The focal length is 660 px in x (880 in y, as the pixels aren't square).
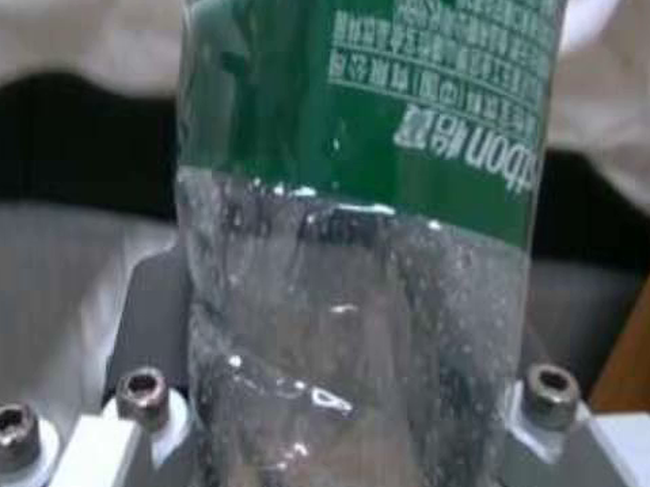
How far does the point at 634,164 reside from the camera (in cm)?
77.9

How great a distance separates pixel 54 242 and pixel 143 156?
4.17 inches

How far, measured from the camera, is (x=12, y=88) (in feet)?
1.823

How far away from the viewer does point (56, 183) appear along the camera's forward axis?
59.6 centimetres

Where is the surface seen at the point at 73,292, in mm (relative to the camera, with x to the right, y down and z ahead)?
(-248, 37, 627)

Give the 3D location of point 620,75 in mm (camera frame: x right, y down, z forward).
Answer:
(261, -112, 627)

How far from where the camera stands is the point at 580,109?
0.650 meters

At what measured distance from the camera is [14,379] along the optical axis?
2.103 feet

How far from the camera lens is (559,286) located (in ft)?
2.767

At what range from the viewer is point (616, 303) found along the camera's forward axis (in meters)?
0.879

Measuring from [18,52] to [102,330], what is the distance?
0.758 ft

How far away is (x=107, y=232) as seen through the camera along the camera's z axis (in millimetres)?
623

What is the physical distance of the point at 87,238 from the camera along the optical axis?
61.7 cm

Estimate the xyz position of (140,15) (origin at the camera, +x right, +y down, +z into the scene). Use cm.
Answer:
(-14.3, -13.2, 50.1)
